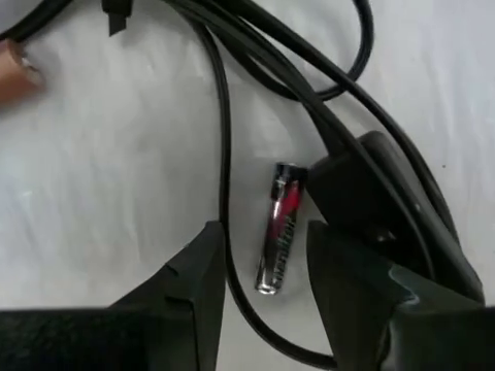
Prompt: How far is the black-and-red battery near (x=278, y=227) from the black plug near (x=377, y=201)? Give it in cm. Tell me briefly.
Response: Just about 3.4 centimetres.

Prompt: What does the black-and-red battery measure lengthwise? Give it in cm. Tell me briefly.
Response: That's around 4.8 centimetres.

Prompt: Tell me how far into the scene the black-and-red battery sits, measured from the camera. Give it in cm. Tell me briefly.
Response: Roughly 11.8 centimetres from the viewpoint.

